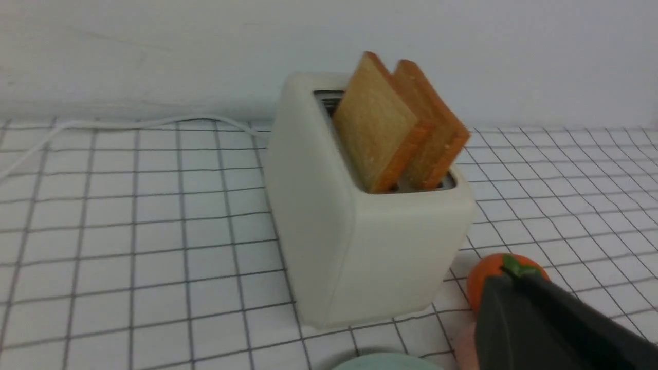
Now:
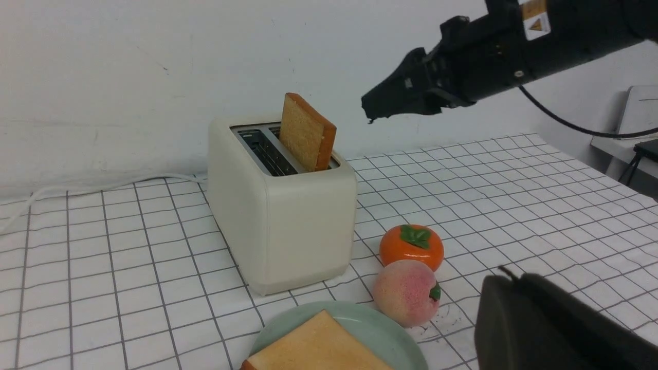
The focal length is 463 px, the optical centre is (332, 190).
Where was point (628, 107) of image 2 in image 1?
out of view
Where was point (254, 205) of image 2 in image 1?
[330, 229]
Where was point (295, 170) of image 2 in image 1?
[395, 182]
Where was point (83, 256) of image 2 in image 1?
[100, 224]
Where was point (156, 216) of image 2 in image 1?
[197, 177]
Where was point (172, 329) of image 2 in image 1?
[196, 360]
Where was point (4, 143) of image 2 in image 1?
[18, 54]
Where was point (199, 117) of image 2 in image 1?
[264, 54]
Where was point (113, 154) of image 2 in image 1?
[152, 85]
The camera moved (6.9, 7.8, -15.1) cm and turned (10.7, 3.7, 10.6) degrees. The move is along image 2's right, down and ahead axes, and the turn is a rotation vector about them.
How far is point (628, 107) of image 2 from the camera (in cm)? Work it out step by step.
Same point in image 1: out of view, so can't triangulate
Depth ≈ 115.4 cm
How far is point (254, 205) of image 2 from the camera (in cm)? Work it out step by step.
Same point in image 1: (330, 229)
Lens distortion: small
Corrected for the turn = (330, 229) rotated by (-10.7, -3.7, -10.6) degrees = (315, 321)
Parallax in y = 321 - 205 = 116 px
Pixels from centre = 321 - 190 = 131 px
Depth = (focal length * move down - pixels from centre * move ahead) / parallax = (463 * 7.8 - 131 * (-15.1)) / 116 = (3611.4 - (-1978.1)) / 116 = 5589.5 / 116 = 48.2 cm
